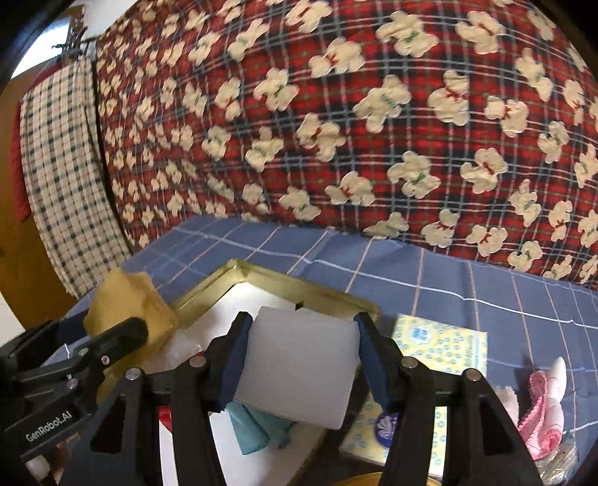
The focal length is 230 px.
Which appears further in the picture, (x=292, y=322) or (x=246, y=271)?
(x=246, y=271)

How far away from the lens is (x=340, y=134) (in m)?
0.286

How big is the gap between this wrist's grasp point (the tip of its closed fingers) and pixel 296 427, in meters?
0.106

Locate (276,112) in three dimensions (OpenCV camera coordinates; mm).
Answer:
(-39, -219, 297)

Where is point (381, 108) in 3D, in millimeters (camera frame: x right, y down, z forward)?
(103, -193, 241)

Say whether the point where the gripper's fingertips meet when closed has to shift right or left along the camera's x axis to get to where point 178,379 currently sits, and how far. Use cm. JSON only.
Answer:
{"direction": "left", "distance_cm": 4.4}

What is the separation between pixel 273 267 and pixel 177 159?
379 millimetres

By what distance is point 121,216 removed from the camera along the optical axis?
0.691 meters

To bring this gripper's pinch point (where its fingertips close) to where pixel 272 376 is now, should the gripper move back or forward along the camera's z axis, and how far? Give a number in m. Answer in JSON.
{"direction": "back", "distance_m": 0.033}

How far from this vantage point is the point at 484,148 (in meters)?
0.209

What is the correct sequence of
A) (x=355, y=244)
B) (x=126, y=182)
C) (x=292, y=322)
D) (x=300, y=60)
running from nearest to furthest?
(x=292, y=322) < (x=300, y=60) < (x=355, y=244) < (x=126, y=182)

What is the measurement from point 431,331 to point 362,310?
0.230 feet

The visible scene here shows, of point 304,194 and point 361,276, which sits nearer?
point 361,276

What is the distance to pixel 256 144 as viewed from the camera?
35.1 cm

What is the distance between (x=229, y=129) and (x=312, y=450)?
0.454 meters

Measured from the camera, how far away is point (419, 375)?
0.066m

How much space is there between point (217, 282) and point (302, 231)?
0.198 meters

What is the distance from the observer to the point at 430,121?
0.735 ft

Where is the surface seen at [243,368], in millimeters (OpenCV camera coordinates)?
(-28, 52, 96)

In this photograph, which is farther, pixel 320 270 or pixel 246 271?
pixel 320 270

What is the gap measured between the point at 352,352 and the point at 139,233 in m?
0.909

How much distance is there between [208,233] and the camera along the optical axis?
462 mm

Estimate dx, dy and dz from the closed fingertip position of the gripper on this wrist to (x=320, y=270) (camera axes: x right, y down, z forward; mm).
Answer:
(25, -18, 199)

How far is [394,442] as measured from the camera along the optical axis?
44 millimetres

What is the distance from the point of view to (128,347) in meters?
0.098

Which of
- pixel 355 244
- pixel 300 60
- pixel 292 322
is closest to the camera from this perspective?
pixel 292 322

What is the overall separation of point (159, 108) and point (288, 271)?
0.484m
